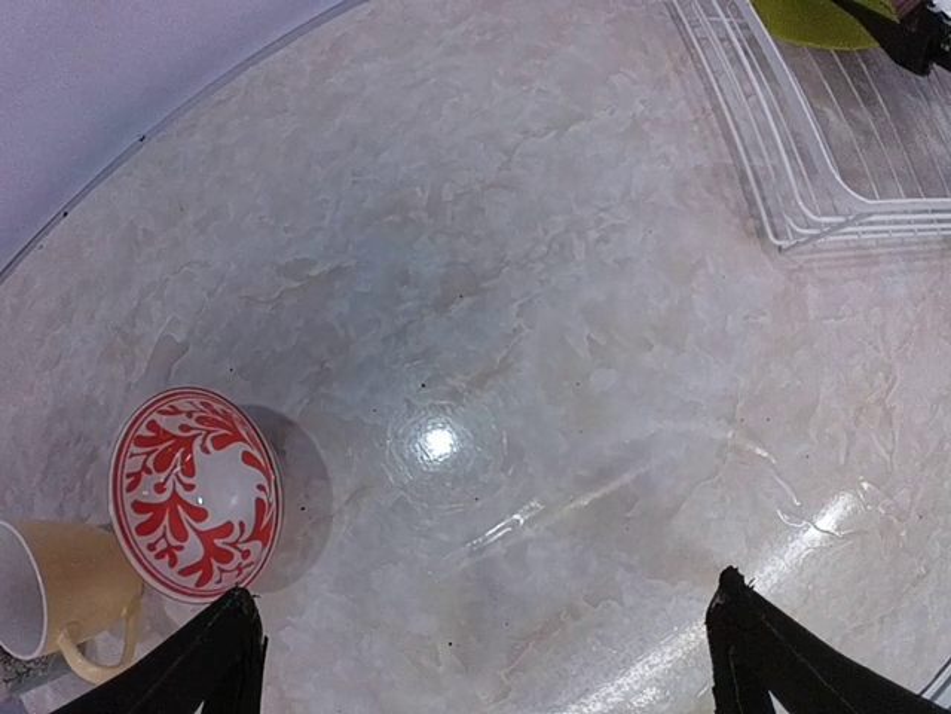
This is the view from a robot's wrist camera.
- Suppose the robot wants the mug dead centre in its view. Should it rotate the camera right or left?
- left
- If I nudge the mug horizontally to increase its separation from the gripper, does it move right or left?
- left
